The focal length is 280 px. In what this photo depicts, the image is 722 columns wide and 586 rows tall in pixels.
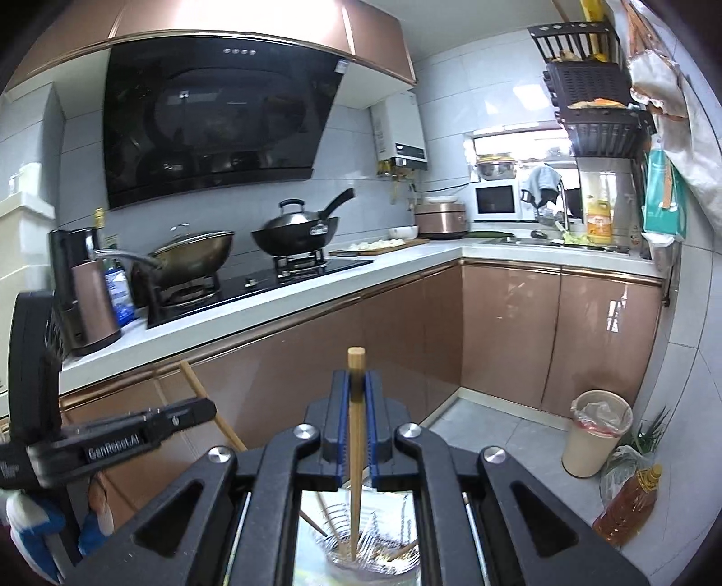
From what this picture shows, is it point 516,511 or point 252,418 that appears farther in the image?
point 252,418

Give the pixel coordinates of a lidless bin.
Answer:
(596, 433)

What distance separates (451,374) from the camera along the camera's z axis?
1.225 meters

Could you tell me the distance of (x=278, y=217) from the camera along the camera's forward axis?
85.1cm

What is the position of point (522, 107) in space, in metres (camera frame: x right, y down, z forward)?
(0.939, -1.120, 1.068)

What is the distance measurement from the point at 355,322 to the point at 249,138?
2.511 ft

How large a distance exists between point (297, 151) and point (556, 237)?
132.7 cm

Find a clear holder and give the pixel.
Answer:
(375,568)

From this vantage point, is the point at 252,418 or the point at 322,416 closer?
the point at 322,416

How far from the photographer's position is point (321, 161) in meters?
1.238

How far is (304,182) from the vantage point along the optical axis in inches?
46.95

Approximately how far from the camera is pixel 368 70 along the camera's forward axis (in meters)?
0.868

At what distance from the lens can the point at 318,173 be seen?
1.236 meters

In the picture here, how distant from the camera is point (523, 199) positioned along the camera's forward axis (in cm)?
105.0

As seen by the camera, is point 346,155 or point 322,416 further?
point 346,155

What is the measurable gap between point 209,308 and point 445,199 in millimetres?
1301

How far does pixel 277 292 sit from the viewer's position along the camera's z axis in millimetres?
637

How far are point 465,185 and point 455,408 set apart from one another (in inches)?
50.52

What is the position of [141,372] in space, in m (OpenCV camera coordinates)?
(-0.422, 0.135, 0.407)
